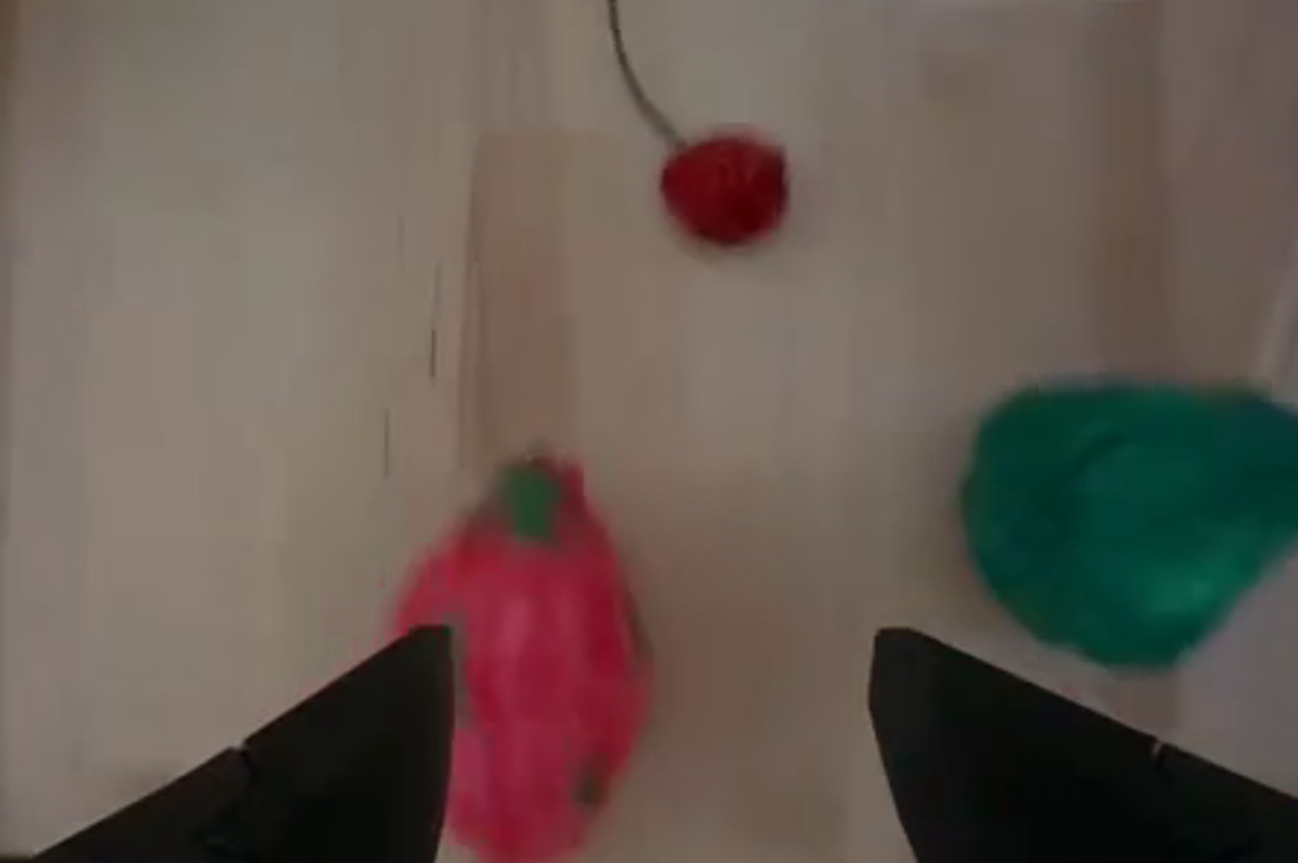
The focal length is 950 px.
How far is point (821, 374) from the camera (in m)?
0.191
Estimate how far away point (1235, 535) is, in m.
0.143
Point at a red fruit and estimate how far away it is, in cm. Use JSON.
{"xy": [517, 581], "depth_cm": 15.3}
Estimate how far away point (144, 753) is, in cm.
20.8
